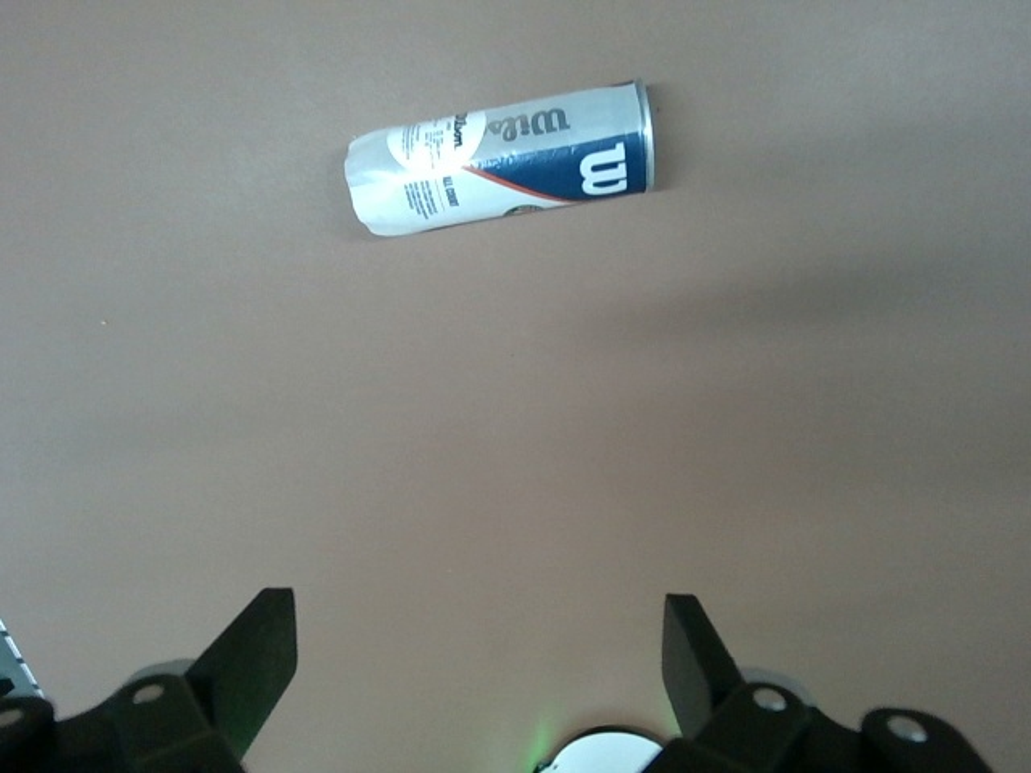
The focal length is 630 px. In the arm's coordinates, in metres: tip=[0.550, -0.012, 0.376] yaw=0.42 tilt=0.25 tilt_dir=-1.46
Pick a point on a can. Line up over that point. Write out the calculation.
Can: at (582, 145)
Going straight down, the gripper lands at: (542, 322)
Offset right in the picture ≈ 0.030 m
Offset up in the picture ≈ 0.134 m
Picture right, in the arm's axes = (cos(yaw), sin(yaw)) = (cos(0.42), sin(0.42)) = (0.913, 0.408)
Picture up, in the arm's axes = (-sin(yaw), cos(yaw)) = (-0.408, 0.913)
Move = offset right × picture right + offset up × picture up = 0.030 × (0.913, 0.408) + 0.134 × (-0.408, 0.913) = (-0.027, 0.135) m
New position = tip + move = (0.550, -0.012) + (-0.027, 0.135) = (0.523, 0.123) m
Length of the move = √((-0.027)² + 0.135²) = 0.138 m
Lined up before the move (within 0.02 m)? 0.138 ≥ 0.02, so no
